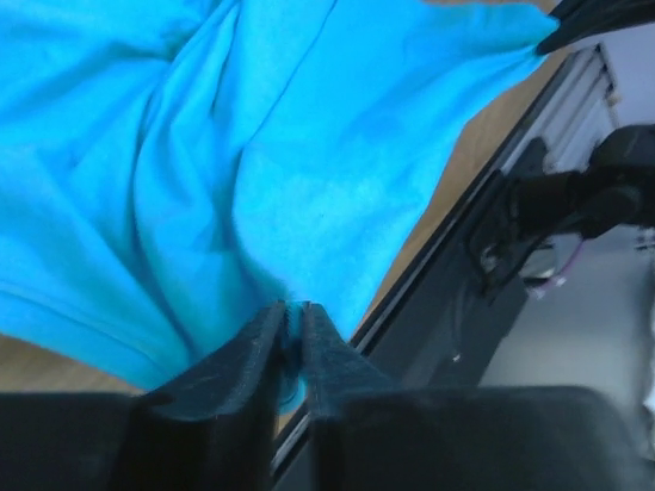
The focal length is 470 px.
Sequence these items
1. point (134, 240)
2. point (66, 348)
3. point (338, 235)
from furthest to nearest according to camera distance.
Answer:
1. point (338, 235)
2. point (134, 240)
3. point (66, 348)

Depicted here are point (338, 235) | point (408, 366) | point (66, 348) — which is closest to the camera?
point (408, 366)

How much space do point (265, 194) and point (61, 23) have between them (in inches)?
4.66

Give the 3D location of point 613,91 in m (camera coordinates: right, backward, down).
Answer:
(0.407, -0.679, -0.219)

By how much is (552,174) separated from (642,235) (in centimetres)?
38.8

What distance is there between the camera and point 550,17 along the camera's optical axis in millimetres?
281

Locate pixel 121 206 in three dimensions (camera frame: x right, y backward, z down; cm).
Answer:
(-9.9, -22.0, -1.9)

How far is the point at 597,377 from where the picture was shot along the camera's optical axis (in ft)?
1.974

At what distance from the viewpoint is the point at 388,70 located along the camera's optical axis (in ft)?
1.014

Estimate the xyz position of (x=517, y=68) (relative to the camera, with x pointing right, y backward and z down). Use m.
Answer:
(0.118, -0.297, -0.110)

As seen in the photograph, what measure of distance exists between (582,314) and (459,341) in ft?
0.875

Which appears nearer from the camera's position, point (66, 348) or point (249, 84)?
point (66, 348)

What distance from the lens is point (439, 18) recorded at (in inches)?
12.57

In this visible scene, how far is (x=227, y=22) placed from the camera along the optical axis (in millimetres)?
259

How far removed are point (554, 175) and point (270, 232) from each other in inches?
13.22

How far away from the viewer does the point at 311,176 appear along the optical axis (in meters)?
0.256

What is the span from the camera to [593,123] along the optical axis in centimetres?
64.8

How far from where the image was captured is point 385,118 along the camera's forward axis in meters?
0.286

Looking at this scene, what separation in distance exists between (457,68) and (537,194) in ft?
0.688

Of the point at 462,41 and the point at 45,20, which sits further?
the point at 462,41

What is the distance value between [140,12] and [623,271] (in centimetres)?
70.6

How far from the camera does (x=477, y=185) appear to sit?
460 mm

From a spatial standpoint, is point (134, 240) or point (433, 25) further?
point (433, 25)
